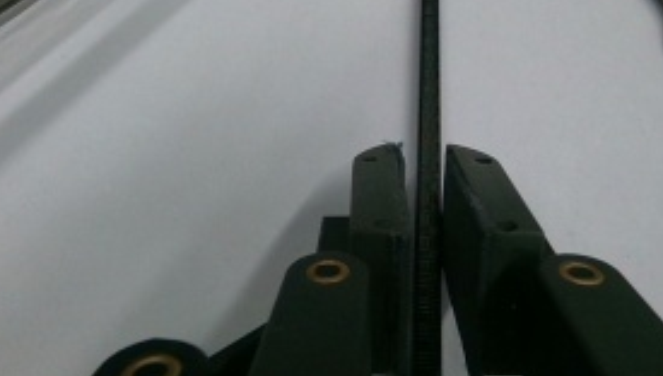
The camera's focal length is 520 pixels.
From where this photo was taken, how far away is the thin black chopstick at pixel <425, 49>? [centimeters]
Its depth is about 13.0 cm.
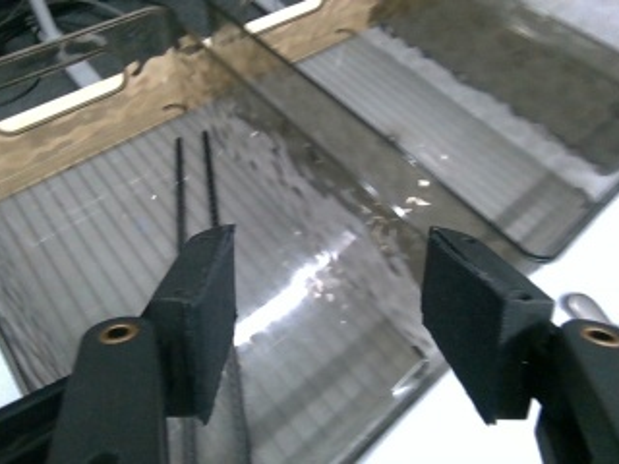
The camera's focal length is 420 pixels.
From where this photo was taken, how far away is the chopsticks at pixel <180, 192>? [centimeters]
Its depth is about 27.3 cm.
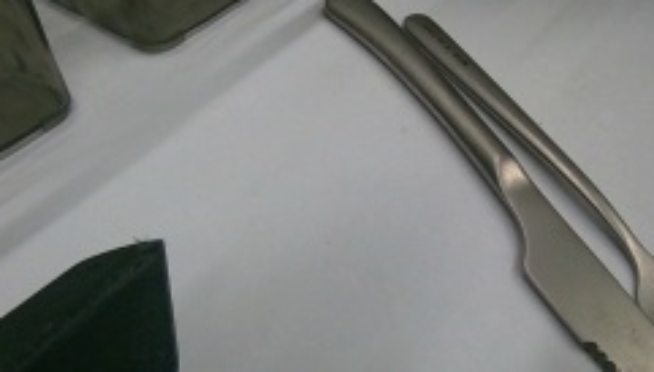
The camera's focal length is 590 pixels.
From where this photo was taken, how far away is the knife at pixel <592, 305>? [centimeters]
Its depth is about 14.6 cm.
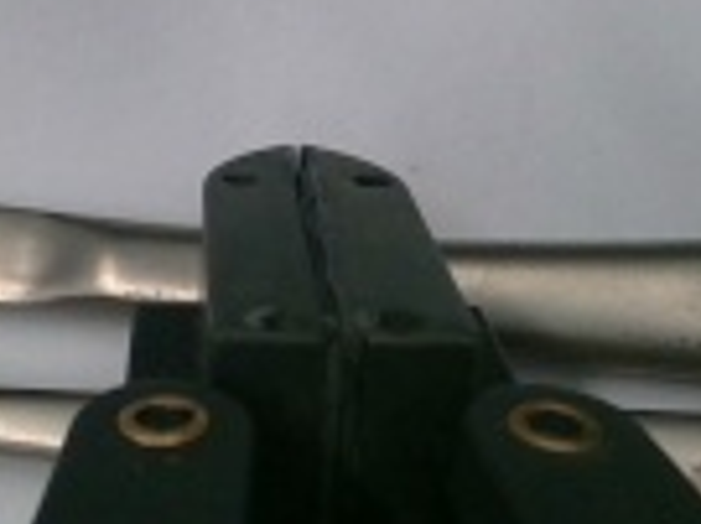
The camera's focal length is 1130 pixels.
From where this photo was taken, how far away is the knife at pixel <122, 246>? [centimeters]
Its depth is about 12.2 cm.
